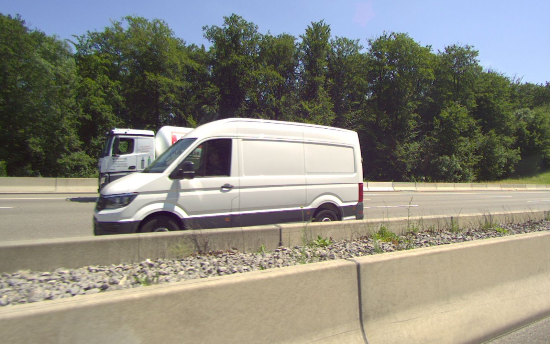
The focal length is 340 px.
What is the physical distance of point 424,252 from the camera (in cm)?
303

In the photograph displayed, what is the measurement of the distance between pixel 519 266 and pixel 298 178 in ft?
13.9

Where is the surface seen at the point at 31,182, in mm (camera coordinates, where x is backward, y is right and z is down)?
(-18769, -13450, 582)

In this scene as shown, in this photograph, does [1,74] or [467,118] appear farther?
[467,118]

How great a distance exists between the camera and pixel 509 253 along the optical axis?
147 inches

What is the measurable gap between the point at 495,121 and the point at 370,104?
2649 centimetres

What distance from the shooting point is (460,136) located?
63512 millimetres

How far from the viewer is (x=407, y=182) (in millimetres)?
9160

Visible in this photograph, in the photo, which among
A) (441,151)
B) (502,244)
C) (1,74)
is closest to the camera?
(502,244)

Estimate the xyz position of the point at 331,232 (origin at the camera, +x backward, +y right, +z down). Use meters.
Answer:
(-4.62, 0.78, 0.79)

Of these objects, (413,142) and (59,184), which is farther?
(413,142)

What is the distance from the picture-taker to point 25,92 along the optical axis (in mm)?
43270

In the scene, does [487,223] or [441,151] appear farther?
[441,151]

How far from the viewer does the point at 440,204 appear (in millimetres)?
16900

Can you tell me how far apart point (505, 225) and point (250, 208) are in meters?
4.77

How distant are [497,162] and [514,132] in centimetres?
1380

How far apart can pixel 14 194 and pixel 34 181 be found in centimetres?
348

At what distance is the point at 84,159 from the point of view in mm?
40536

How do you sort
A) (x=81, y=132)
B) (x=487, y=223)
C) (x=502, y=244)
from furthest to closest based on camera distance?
(x=81, y=132)
(x=487, y=223)
(x=502, y=244)

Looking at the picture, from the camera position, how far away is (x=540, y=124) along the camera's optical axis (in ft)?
238

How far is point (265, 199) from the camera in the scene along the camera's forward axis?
6915mm

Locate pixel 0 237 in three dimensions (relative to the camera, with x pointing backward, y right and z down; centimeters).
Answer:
(-673, -544, 125)

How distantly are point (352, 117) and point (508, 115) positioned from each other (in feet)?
107
